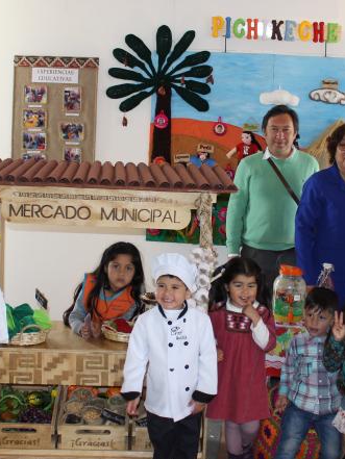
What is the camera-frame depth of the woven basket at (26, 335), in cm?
300.2
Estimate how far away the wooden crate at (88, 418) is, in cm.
303.1
